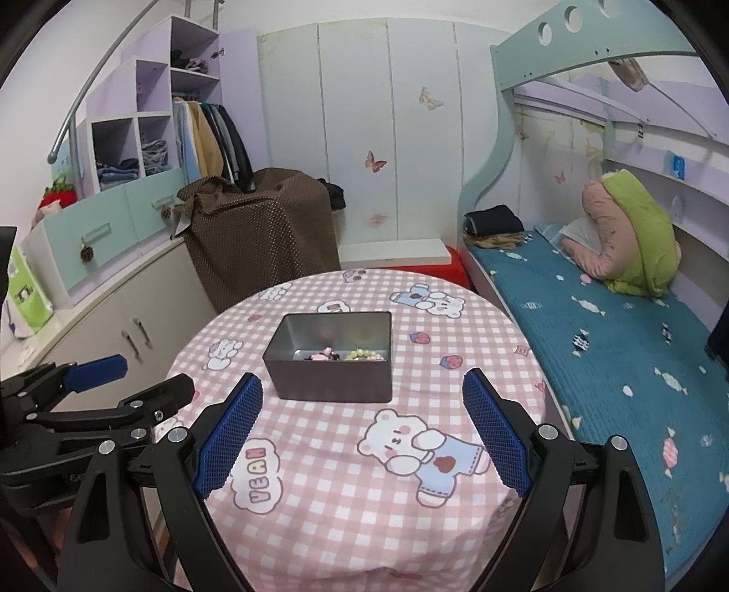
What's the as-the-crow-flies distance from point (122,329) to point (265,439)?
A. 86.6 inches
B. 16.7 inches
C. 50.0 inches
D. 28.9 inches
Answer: D
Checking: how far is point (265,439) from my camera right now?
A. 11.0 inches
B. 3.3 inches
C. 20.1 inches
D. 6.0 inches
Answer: A
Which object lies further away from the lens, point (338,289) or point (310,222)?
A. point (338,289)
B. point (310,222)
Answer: B
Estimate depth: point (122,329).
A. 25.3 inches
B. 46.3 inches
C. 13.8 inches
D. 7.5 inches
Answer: A
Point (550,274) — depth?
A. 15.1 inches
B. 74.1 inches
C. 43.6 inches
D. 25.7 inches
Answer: C
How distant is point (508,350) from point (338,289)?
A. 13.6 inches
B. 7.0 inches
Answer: A
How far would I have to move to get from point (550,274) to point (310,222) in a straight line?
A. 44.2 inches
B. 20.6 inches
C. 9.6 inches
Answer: A
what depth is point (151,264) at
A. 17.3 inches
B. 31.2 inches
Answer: B
